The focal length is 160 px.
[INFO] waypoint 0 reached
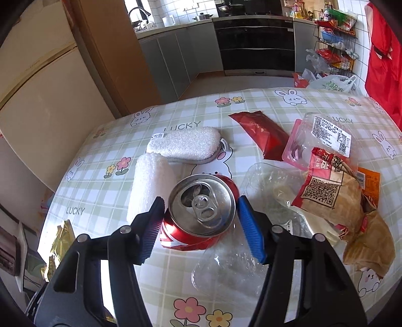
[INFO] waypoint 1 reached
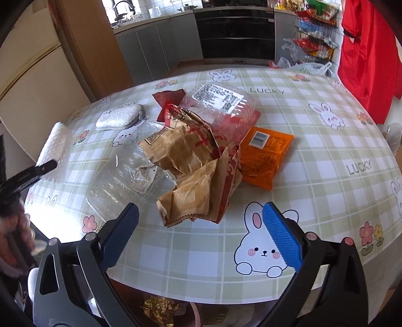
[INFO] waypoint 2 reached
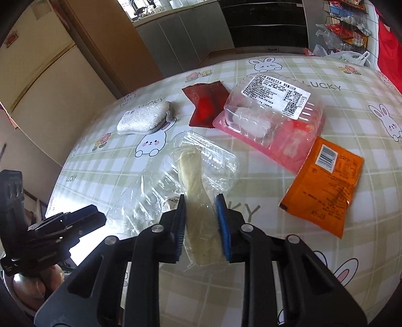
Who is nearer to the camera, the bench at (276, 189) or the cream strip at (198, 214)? The cream strip, by the look of it.
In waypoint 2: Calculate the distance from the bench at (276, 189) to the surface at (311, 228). Just about 5.9 cm.
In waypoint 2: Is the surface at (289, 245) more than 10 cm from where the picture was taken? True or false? false
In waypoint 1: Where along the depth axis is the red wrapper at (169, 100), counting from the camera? 30.6 cm, roughly.
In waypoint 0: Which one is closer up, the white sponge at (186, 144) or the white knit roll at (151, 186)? That's the white knit roll.
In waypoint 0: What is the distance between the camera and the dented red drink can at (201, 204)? Somewhere near 10.4 cm.
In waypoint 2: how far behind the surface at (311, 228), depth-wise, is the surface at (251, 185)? 5.1 cm.
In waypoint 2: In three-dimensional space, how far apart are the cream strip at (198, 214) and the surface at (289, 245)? I'd say 6.4 cm.
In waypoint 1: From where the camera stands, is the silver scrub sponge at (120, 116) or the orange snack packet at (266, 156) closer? I'd say the orange snack packet.
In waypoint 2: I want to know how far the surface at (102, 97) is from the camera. Looks like 63.8 cm.
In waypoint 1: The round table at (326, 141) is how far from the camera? Depth: 22.1 cm.
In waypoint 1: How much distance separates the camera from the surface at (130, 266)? It's about 15.7 cm away.
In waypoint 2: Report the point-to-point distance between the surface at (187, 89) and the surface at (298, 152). roughly 23.1 cm
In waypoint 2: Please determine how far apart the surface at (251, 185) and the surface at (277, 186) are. About 3.0 cm.
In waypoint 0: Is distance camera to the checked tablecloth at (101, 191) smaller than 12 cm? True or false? false
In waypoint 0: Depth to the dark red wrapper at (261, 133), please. Close to 24.4 cm.
